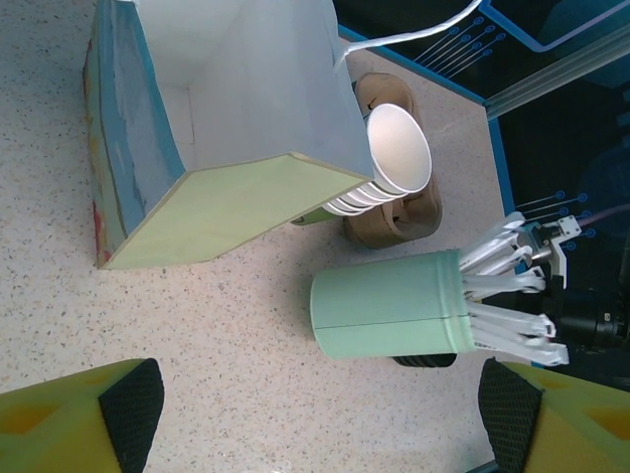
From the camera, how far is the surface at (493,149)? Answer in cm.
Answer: 90.0 cm
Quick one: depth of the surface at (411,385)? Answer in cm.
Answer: 57.0 cm
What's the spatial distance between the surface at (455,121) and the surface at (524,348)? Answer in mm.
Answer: 579 mm
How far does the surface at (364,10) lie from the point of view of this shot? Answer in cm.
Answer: 65.3 cm
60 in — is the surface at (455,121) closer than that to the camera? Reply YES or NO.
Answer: YES
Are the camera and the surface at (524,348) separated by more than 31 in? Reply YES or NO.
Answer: NO
